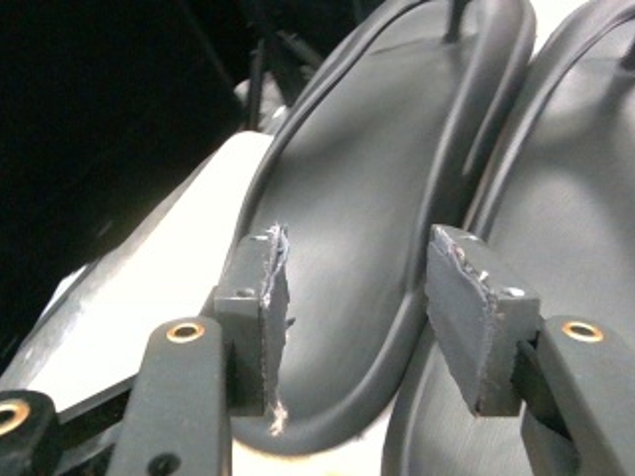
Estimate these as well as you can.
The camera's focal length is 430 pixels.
(1) Find a black slipper and give the pixel.
Solution: (370, 169)
(2) Tell me if point (12, 50) is beyond 60 cm from the camera. True or false?
Solution: True
